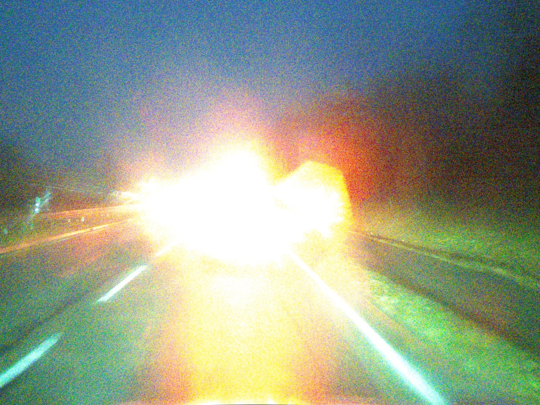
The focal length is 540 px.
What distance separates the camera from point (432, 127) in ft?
74.2

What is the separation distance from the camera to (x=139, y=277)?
10341mm

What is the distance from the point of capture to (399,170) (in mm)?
25635

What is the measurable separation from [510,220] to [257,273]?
355 inches

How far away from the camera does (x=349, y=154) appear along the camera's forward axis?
41499 mm

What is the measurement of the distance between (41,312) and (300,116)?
157ft

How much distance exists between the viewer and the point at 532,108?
788 inches

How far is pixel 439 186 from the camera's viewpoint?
74.2ft

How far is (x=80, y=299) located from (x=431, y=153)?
18217mm

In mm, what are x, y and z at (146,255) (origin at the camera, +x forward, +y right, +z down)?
(13836, -3159, 1290)

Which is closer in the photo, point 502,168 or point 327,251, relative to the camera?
point 327,251

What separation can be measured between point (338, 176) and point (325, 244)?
101 feet

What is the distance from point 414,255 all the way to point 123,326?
9887mm

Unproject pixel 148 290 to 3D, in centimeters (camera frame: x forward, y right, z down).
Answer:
(900, -201, 139)

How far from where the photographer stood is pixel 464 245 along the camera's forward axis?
1674 centimetres

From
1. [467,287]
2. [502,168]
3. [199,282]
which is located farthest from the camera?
[502,168]

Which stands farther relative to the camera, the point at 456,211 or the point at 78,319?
the point at 456,211

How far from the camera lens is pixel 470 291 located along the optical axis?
28.8 feet

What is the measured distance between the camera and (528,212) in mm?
15751

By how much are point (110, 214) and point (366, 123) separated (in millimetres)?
21236

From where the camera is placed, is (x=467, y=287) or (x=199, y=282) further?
(x=199, y=282)

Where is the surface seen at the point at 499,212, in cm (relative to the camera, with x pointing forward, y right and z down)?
(1738, 722, 31)

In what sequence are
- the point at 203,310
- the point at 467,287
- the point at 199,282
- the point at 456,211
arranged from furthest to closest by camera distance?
the point at 456,211 > the point at 199,282 > the point at 467,287 > the point at 203,310
